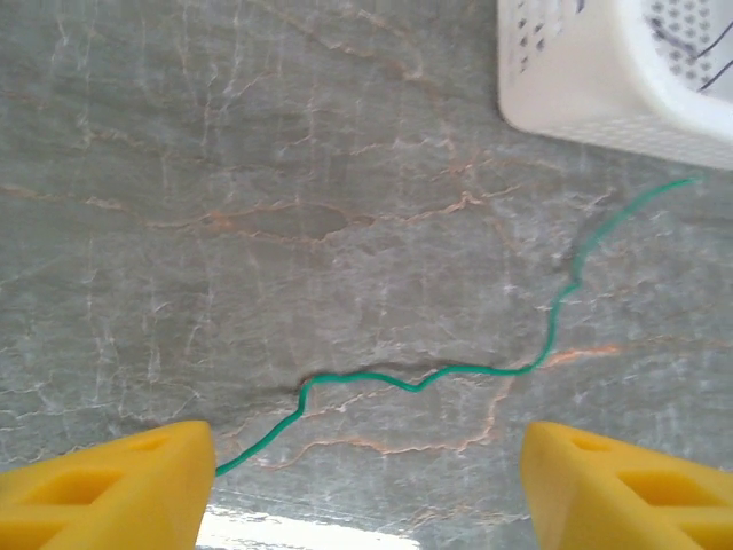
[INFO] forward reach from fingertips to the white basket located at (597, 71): 106 millimetres
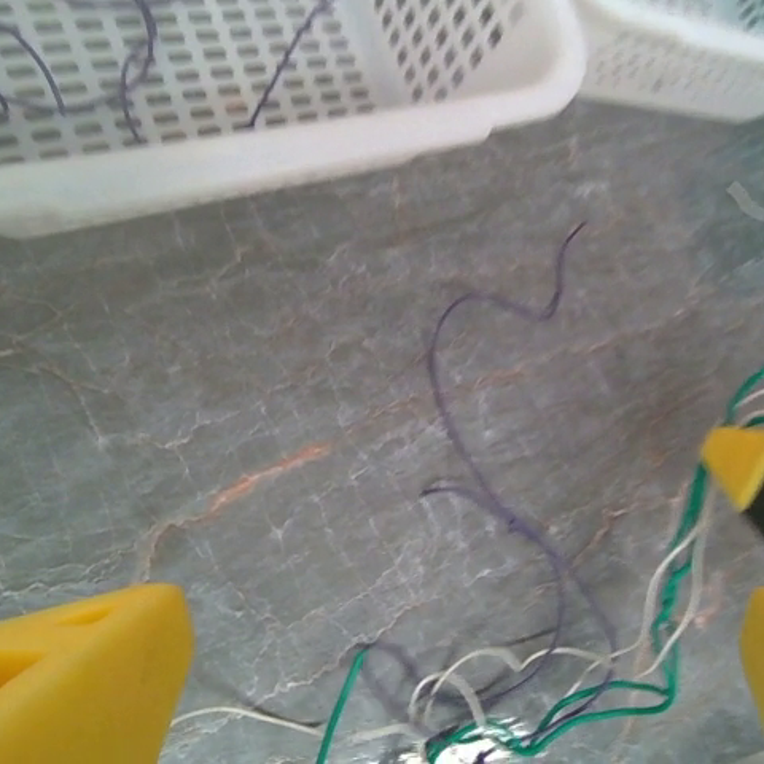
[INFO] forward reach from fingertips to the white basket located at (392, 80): 286 millimetres
